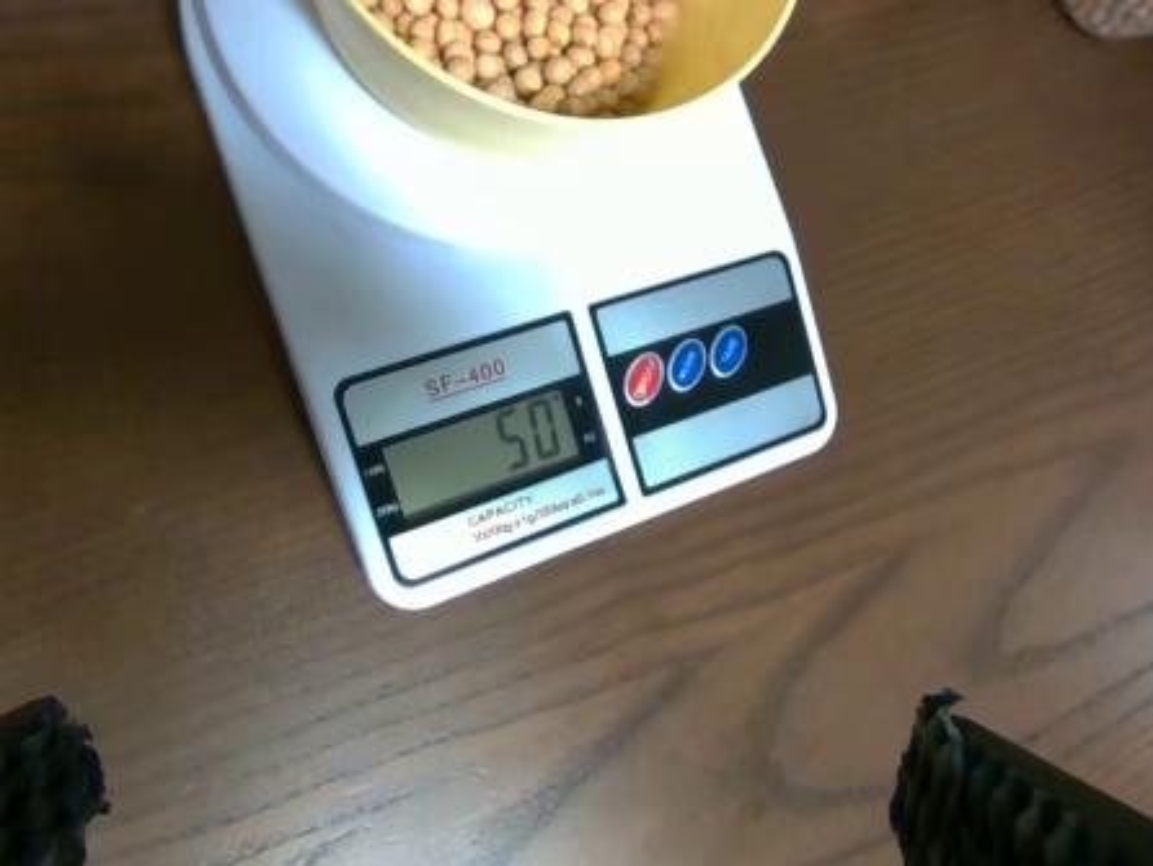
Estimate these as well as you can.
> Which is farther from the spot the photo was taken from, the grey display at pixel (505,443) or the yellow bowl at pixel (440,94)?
the grey display
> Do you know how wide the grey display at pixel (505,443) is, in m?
0.018 m
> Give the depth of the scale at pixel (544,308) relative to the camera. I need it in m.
0.225 m
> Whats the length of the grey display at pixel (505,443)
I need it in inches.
2.0 in
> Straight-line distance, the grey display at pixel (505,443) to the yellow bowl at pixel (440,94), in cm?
8.9 cm
